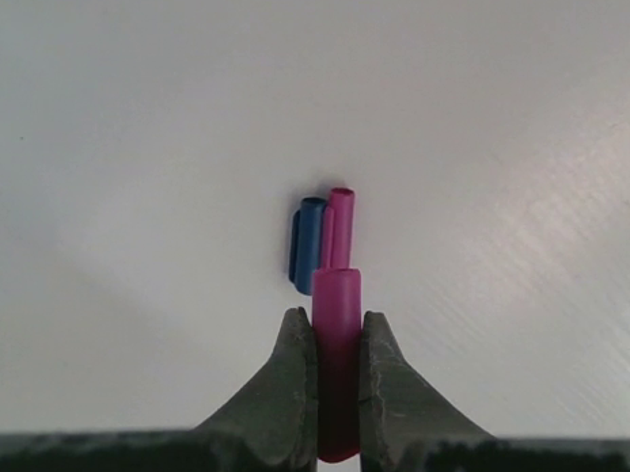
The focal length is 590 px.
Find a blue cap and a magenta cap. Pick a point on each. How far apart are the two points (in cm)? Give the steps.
Blue cap: pixel (306, 244), depth ≈ 24.6 cm
Magenta cap: pixel (337, 295), depth ≈ 12.6 cm
Gap in the image plane ≈ 2.0 cm
Depth gap = 24.6 − 12.6 = 12.0 cm
Distance = √(gap in the image plane² + depth gap²) = √(2.0² + 12.0²) = 12.2 cm
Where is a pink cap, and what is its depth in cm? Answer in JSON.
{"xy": [340, 221], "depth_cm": 24.3}
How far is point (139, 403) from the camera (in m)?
0.280
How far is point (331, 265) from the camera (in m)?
0.248
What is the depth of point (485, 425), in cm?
29.8
